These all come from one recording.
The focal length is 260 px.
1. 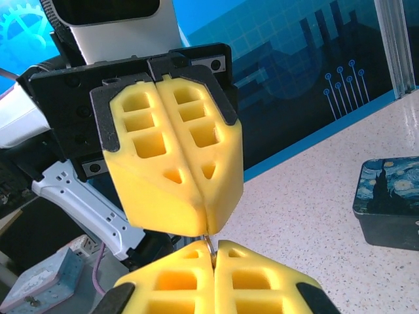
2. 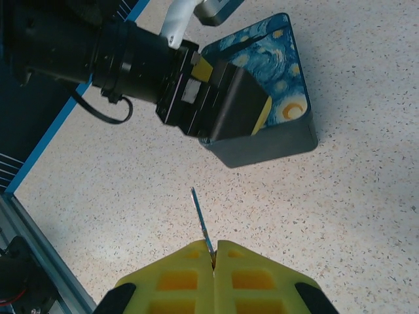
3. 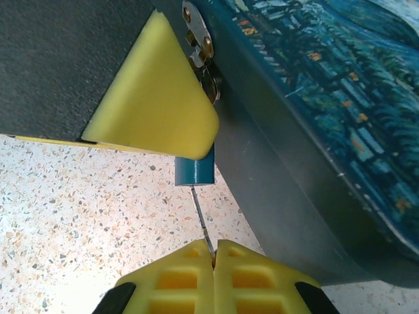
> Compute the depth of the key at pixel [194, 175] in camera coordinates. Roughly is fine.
about 8 cm
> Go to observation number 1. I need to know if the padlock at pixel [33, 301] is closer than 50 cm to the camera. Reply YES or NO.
NO
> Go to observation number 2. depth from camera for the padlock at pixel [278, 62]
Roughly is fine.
about 30 cm
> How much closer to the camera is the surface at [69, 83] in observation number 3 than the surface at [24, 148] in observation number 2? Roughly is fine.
62 cm
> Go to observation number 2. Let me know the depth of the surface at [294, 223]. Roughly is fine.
about 28 cm
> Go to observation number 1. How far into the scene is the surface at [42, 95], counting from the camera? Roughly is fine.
about 11 cm
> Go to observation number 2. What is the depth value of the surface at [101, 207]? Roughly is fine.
about 44 cm
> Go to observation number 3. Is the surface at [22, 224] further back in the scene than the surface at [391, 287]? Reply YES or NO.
YES
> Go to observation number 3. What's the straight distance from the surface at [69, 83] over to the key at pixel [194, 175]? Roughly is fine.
about 4 cm
